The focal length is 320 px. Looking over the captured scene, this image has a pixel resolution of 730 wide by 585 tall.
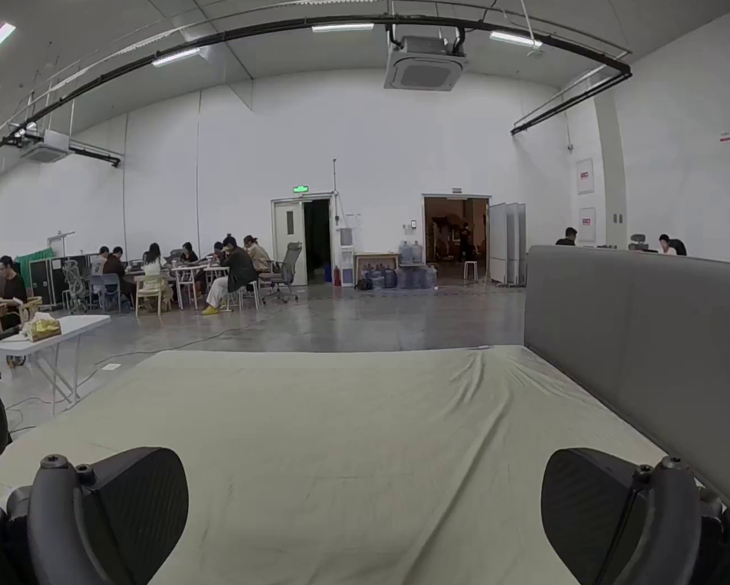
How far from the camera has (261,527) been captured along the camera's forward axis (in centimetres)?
50.0

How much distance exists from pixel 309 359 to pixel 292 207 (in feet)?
20.764

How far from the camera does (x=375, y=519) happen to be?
1.753ft

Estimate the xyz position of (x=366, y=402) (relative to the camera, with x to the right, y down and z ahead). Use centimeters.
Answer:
(0.6, 37.5, 104.4)

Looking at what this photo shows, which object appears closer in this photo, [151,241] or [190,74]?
[190,74]

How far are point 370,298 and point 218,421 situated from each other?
16.239ft

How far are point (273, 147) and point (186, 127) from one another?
2583mm

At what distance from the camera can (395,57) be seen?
10.645ft

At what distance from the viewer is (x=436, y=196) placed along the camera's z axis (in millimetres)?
7099

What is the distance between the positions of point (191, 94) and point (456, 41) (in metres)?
7.023

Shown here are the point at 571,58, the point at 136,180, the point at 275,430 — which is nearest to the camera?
the point at 275,430

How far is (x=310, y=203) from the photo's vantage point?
7.293m

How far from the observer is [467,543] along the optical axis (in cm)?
44.9

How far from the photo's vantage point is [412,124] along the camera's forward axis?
22.435 feet

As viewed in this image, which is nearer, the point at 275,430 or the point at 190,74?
the point at 275,430

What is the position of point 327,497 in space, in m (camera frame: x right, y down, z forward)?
(-0.083, 0.449, 0.601)

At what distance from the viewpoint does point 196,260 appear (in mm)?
6008

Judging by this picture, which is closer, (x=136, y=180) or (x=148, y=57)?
(x=148, y=57)

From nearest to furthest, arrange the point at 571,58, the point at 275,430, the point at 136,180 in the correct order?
the point at 275,430, the point at 571,58, the point at 136,180

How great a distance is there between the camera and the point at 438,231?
310.30 inches

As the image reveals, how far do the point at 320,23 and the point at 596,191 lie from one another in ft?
22.574

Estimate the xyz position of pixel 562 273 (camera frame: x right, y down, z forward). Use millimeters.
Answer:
(796, -80, 1125)

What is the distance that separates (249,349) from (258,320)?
4.126 ft
